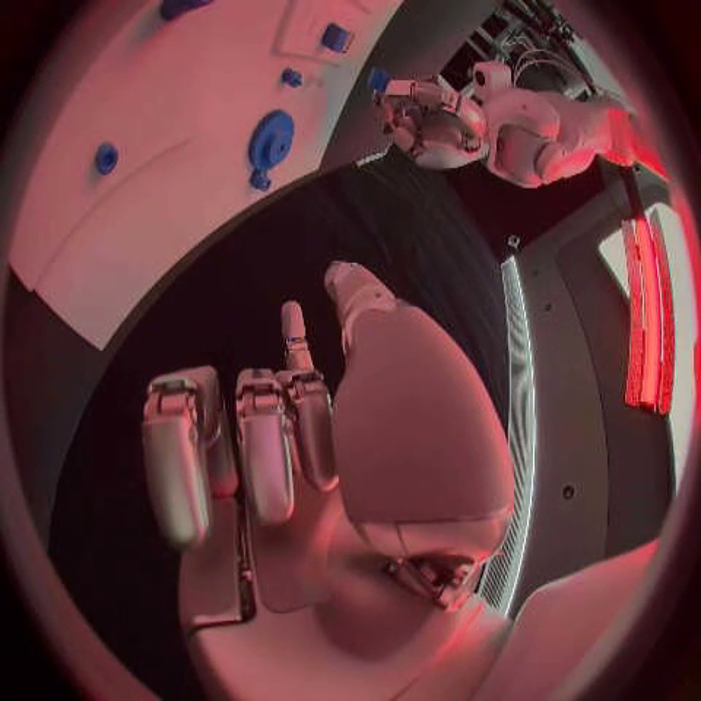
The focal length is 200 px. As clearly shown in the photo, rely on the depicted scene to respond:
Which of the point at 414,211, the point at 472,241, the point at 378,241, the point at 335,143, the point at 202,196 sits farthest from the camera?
the point at 472,241

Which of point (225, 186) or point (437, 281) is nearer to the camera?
point (225, 186)

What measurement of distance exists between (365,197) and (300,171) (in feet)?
2.83

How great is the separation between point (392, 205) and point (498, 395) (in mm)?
1258

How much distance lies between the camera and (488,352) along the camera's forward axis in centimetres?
116.8

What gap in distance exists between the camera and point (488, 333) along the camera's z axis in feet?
4.06

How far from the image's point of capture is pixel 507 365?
128.4cm

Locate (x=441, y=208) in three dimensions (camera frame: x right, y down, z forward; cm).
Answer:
(85.7, -101.9, 145.1)

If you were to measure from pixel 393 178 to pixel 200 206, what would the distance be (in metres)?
1.47

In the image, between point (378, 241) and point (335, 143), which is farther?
point (378, 241)

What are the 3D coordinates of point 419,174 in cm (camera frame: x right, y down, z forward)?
(69.4, -132.1, 147.7)

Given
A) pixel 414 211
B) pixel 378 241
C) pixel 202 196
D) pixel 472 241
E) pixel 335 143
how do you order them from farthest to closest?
pixel 472 241 → pixel 414 211 → pixel 378 241 → pixel 335 143 → pixel 202 196

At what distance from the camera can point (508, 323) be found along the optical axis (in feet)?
4.86

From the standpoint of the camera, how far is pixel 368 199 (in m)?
0.99

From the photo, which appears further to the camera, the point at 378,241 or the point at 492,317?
the point at 492,317

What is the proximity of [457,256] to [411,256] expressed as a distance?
2.005 feet

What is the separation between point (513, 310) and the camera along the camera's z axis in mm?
1513

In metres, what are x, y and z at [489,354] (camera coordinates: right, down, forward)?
(1.028, 0.021, 1.174)

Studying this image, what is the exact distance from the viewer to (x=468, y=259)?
1394 mm

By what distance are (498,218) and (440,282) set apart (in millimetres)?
1832

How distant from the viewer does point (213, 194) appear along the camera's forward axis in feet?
0.51

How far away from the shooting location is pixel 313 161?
0.913 ft

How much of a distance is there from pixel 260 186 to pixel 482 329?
1488 millimetres
